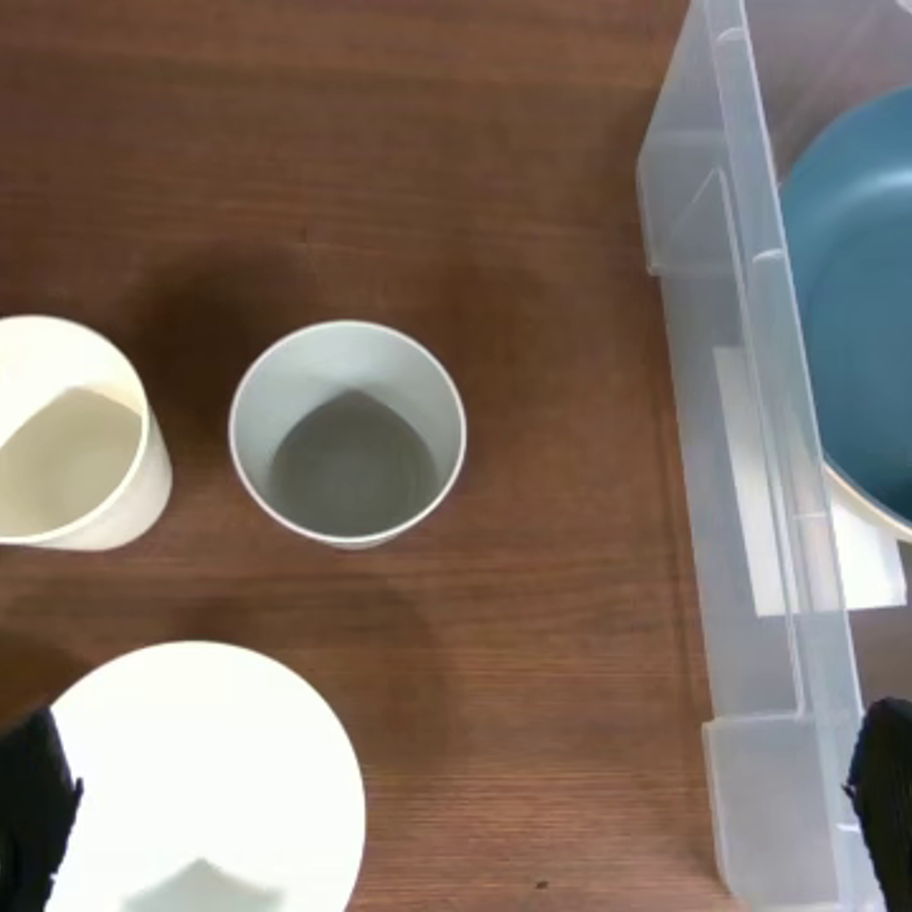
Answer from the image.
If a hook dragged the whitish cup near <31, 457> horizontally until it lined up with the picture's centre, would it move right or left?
right
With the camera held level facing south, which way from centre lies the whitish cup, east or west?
east
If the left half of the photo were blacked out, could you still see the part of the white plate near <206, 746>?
no
